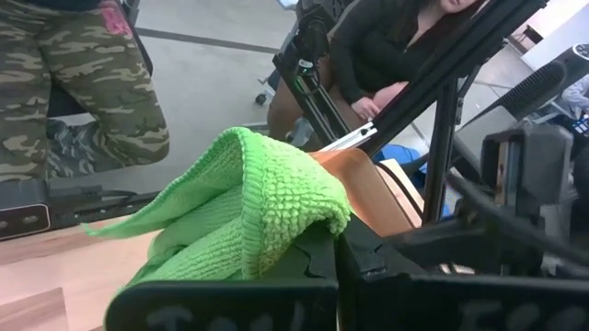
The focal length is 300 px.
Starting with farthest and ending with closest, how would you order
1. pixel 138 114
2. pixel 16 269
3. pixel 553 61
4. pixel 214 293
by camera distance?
pixel 553 61 > pixel 138 114 > pixel 16 269 > pixel 214 293

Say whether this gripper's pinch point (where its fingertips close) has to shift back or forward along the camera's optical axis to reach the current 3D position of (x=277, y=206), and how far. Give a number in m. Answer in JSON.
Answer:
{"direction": "back", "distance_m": 0.030}

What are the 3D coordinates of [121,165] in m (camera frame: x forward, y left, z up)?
(0.759, 0.445, 0.002)

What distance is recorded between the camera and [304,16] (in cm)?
52.4

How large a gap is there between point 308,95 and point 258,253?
1.783 feet

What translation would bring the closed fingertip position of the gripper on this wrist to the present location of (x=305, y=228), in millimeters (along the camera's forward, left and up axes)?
(-26, 8, 1)

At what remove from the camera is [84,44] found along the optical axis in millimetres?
647

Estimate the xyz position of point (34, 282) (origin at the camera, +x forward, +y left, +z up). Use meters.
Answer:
(0.249, 0.221, -0.098)

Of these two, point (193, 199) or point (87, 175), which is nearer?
point (193, 199)

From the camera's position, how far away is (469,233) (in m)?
0.147

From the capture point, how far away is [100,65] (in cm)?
66.7

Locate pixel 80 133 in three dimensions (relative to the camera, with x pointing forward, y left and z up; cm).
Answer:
(73.5, 53.6, 8.3)

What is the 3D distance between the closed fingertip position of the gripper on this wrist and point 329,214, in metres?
0.027

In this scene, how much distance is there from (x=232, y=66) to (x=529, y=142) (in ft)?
6.646

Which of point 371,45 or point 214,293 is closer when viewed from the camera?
point 214,293

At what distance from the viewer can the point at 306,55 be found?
586mm

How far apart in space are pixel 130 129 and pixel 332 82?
0.770 meters

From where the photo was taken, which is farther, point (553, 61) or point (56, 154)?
point (553, 61)

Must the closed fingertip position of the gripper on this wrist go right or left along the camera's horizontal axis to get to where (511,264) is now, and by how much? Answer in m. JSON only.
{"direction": "right", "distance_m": 0.094}

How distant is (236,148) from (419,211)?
1.742 ft

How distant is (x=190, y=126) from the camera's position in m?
1.516

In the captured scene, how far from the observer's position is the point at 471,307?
0.035 m

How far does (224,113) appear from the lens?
1.688 metres

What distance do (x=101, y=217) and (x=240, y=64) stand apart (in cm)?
190.3

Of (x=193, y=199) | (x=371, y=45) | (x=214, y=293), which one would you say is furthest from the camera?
(x=371, y=45)

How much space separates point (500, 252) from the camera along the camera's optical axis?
0.464ft

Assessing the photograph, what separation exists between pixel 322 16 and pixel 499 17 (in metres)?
0.280
